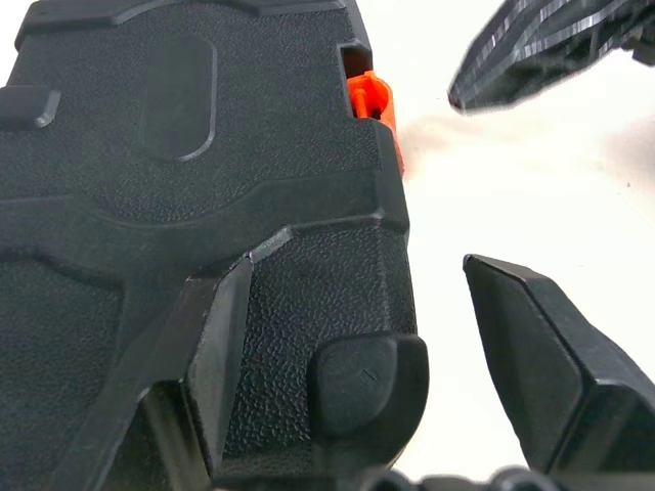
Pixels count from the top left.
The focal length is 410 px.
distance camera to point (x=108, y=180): 11.9 centimeters
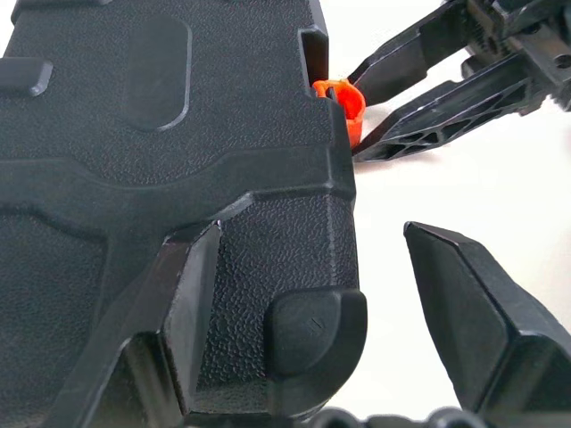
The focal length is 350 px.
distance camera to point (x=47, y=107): 12.5 centimeters
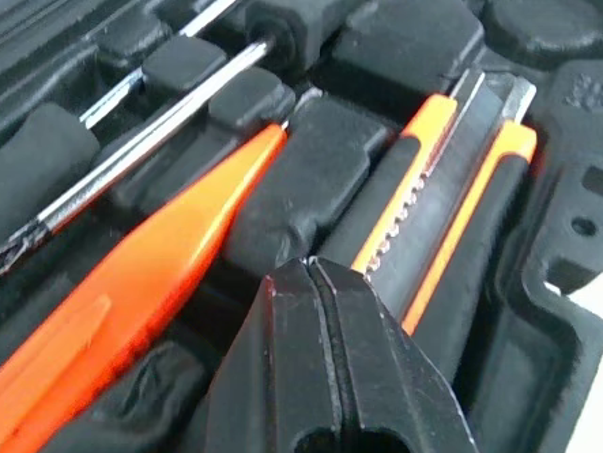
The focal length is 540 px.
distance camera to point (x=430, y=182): 11.7 centimeters
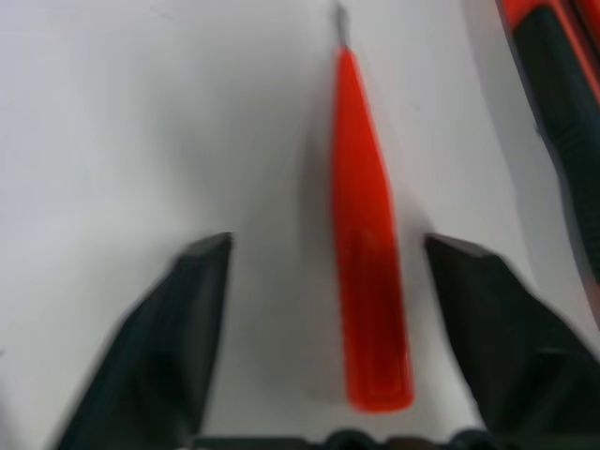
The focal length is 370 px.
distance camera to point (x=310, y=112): 10.7 centimeters
